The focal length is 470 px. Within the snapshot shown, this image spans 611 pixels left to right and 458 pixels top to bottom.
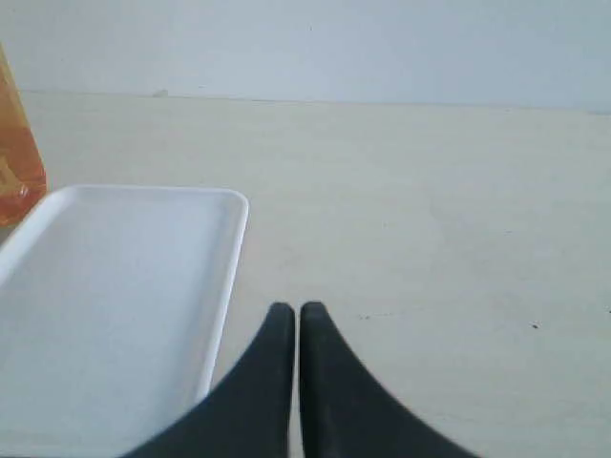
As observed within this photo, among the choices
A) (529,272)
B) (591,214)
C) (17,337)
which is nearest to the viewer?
(17,337)

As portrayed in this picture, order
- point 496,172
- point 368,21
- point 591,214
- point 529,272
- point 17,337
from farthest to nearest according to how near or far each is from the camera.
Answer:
1. point 368,21
2. point 496,172
3. point 591,214
4. point 529,272
5. point 17,337

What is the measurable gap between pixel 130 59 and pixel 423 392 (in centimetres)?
56.8

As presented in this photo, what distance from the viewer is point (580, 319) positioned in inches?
13.96

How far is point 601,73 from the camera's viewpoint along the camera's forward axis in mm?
632

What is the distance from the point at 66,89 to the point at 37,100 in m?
0.044

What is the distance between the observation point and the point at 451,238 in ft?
1.404

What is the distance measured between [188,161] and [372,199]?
211mm

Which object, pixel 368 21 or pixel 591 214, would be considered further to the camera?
pixel 368 21

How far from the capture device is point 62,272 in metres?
0.379

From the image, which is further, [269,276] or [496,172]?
[496,172]

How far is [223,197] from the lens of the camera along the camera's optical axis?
464 millimetres

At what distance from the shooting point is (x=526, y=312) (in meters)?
0.358

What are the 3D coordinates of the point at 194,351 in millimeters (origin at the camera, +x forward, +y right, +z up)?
(320, -75, -96)

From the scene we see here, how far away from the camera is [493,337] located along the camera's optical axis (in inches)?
13.33

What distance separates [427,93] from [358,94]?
0.095m

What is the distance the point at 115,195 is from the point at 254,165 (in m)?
0.147

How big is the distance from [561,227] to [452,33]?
11.62 inches

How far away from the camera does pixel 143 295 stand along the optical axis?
36.2 centimetres

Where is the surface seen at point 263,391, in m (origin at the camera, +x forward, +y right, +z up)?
(0.076, -0.006, -0.029)

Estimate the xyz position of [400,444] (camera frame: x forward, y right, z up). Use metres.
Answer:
(0.062, 0.012, -0.030)

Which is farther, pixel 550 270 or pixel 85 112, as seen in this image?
pixel 85 112

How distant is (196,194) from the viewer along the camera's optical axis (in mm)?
469
